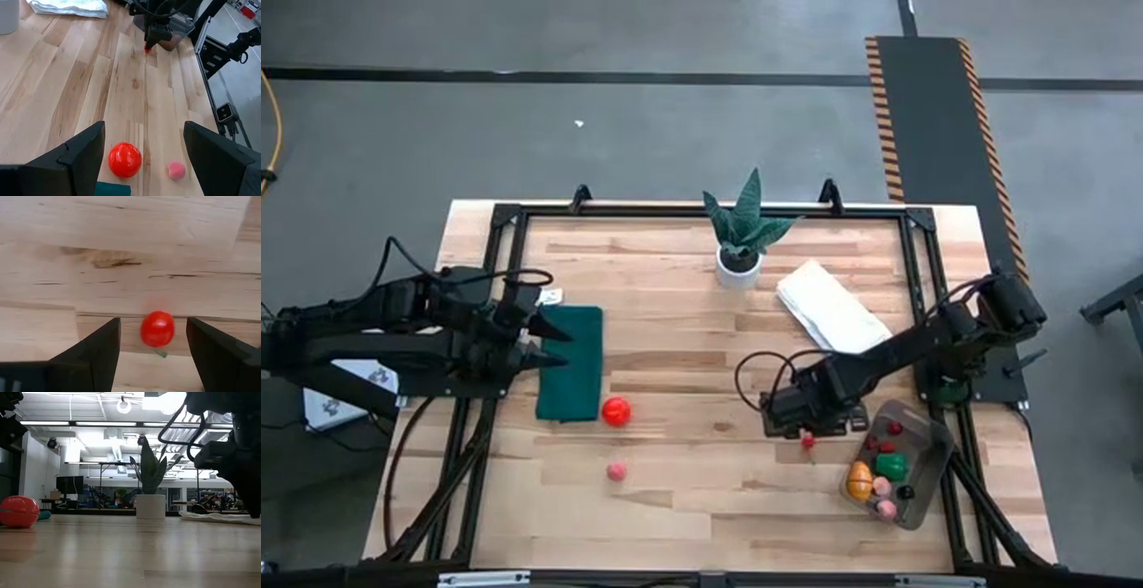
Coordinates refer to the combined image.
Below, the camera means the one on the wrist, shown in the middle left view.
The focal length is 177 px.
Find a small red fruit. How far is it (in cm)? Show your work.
Location: (157, 328)
Edge pixels: (151, 347), (164, 311)
Apparent size = √((164 − 151)² + (347 − 311)²) = 38 px
True size ≈ 2.7 cm
Depth = focal length × true size / apparent size = 177 × 2.7 / 38 = 12.6 cm
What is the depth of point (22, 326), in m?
0.14
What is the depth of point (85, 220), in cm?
9.5
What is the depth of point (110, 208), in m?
0.09
